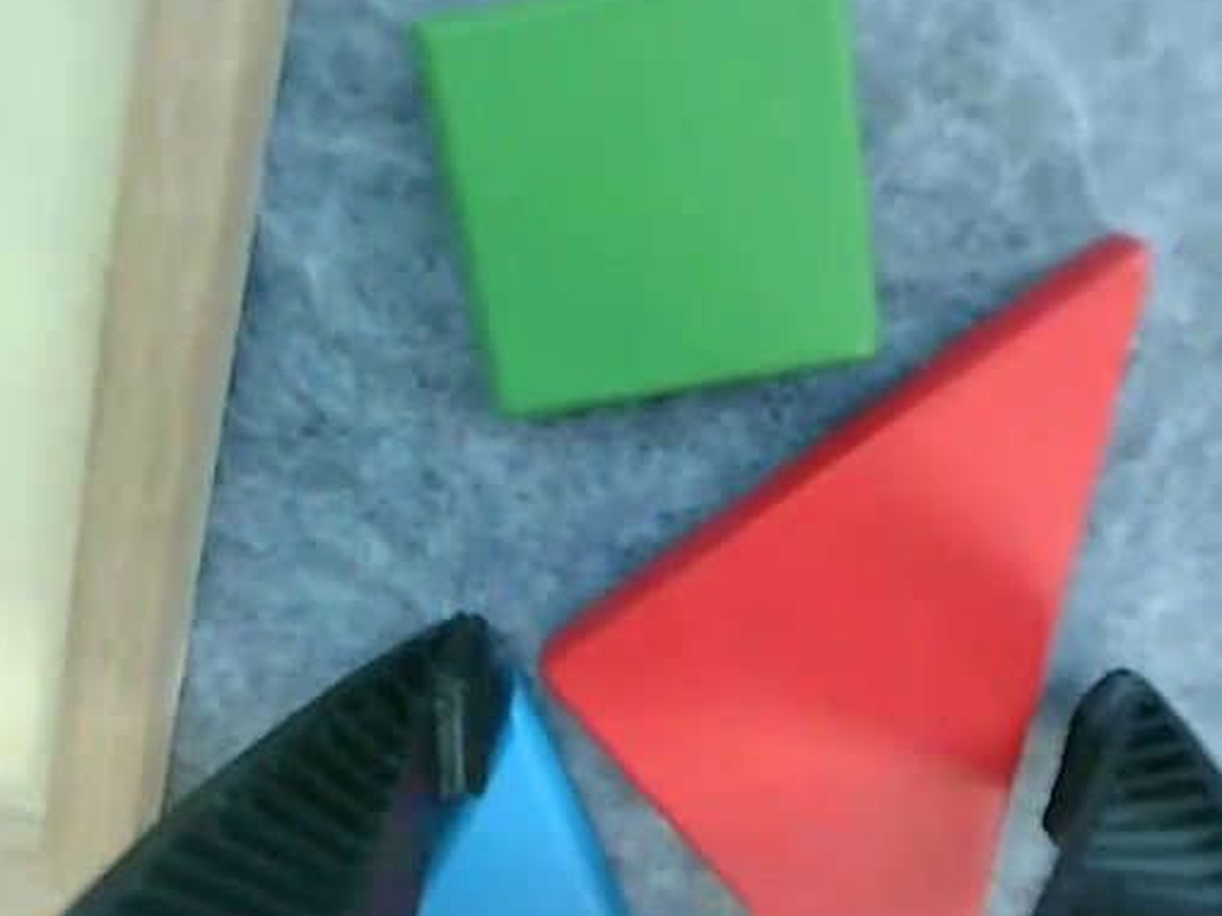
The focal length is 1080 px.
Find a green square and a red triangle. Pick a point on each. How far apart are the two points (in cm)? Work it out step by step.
Green square: at (649, 169), depth ≈ 9.1 cm
Red triangle: at (866, 639), depth ≈ 10.4 cm
Offset in the image plane ≈ 4.7 cm
Depth offset = 10.4 - 9.1 = 1.3 cm
Straight-line distance = √(offset in the image plane² + depth offset²) = √(4.7² + 1.3²) = 4.9 cm
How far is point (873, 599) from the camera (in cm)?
10.3
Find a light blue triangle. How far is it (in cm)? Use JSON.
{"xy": [517, 881], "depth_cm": 11.4}
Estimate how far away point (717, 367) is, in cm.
9.7
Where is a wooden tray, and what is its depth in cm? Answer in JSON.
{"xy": [215, 278], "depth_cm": 9.6}
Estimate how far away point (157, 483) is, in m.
0.101
